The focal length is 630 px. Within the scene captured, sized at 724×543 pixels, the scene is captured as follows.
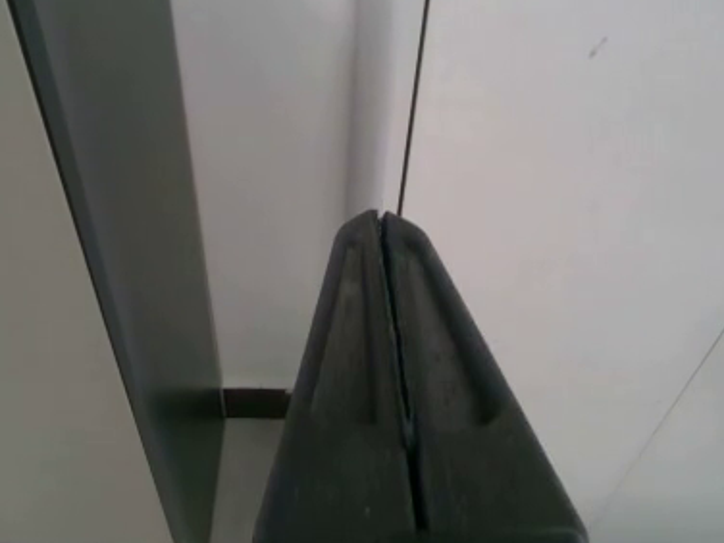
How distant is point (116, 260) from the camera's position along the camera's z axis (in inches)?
15.82

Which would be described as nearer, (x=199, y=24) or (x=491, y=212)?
(x=491, y=212)

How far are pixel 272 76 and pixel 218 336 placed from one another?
0.35 meters

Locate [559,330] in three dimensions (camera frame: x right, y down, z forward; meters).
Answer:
(0.134, 0.040, 0.438)

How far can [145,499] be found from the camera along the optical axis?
0.56 meters

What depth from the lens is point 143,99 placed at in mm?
456

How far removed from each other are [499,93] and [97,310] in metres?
0.28

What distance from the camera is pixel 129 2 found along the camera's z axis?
16.58 inches

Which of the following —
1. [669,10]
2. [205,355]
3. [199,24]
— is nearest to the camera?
[669,10]

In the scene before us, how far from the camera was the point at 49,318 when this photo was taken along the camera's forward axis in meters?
0.40

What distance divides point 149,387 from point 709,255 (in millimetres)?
404

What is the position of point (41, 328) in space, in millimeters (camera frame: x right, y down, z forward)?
(-213, 38, 406)

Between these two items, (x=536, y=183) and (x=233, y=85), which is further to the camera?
(x=233, y=85)

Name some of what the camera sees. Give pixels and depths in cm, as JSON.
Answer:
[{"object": "white cabinet", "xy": [601, 253], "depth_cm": 39.7}]

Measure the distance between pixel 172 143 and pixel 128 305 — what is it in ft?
0.60

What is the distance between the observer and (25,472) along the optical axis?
20.30 inches

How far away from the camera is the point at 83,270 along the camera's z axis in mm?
379

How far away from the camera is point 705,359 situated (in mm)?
468
